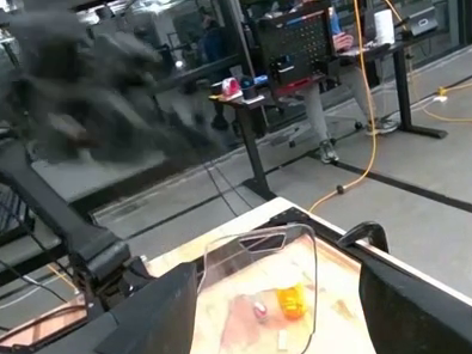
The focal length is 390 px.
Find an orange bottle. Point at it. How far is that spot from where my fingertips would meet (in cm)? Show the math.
Where the fingertips would meet: pixel (284, 275), depth ≈ 10.9 cm
Orange bottle: pixel (290, 295), depth ≈ 54.7 cm
Ahead = object depth - fingertip depth = 54.7 - 10.9 = 43.8 cm
Right of the fingertips ≈ 5.1 cm
Down from the fingertips ≈ 10.4 cm
Distance = √(ahead² + right² + down²) = √(43.8² + 5.1² + 10.4²) = 45.3 cm
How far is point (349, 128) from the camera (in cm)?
362.5
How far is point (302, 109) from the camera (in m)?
3.873
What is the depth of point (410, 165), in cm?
269.1
